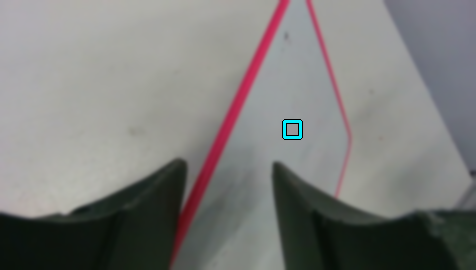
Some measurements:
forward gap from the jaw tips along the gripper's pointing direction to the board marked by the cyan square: 0.063 metres
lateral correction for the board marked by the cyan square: right
